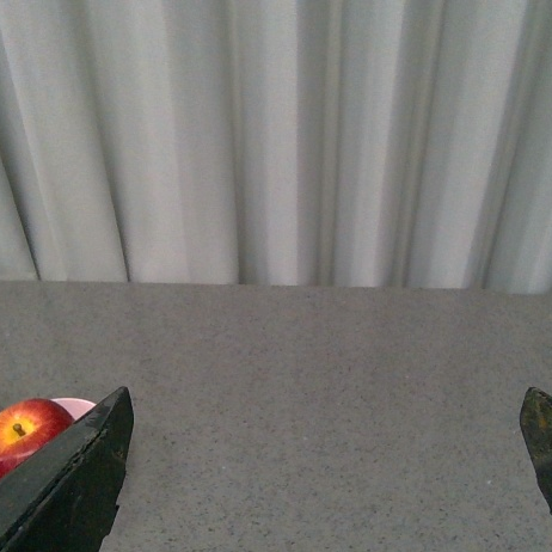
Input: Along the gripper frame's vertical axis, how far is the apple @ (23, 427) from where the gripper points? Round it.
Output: Down 20 centimeters
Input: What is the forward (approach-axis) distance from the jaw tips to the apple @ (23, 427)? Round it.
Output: 18 centimeters
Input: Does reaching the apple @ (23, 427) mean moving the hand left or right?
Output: Left
